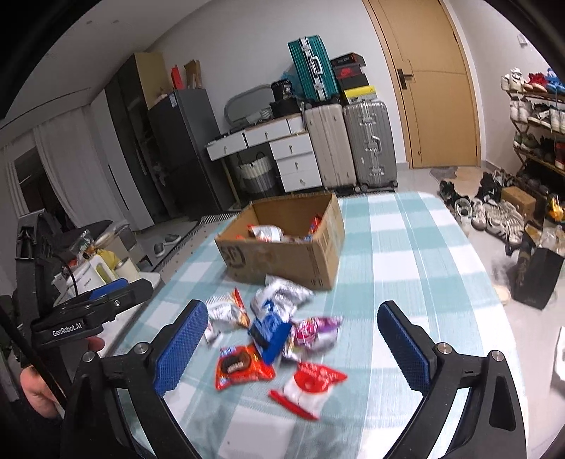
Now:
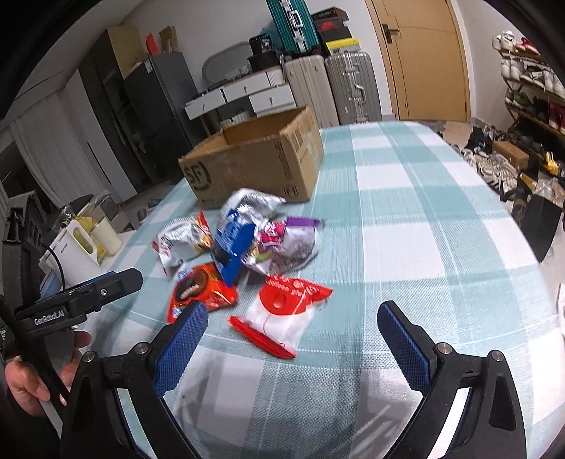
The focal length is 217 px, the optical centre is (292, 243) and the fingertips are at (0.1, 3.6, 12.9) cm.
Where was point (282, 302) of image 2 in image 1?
[311, 384]
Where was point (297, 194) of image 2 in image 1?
[322, 284]
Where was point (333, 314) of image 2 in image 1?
[347, 391]
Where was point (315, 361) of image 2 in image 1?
[332, 422]
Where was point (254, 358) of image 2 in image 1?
[287, 418]
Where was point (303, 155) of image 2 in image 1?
[329, 251]
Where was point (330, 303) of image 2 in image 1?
[344, 383]
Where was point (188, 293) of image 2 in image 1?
[234, 369]
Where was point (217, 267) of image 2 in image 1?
[258, 349]
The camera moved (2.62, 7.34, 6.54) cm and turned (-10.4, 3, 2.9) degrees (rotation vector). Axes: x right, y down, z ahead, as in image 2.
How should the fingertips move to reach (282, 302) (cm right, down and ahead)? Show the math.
In image 1: (311, 384)
Lens distortion: too large to triangulate
Estimated depth ~ 17.4 cm
Right of the camera ~ -0.9 cm
Down from the camera ~ 4.9 cm
Offset = (right, down, depth) - fingertips = (-0.9, 4.9, 17.4) - (0.1, 3.6, 12.9) = (-1.0, 1.3, 4.5) cm
Between the fingers? no
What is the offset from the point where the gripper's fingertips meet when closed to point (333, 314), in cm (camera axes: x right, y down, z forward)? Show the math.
In image 1: (347, 391)
Lens distortion: too large to triangulate
Estimated depth ~ 18.2 cm
Right of the camera ~ 3.6 cm
Down from the camera ~ 6.2 cm
Offset = (right, down, depth) - fingertips = (3.6, 6.2, 18.2) - (0.1, 3.6, 12.9) = (3.5, 2.6, 5.3) cm
Between the fingers? no
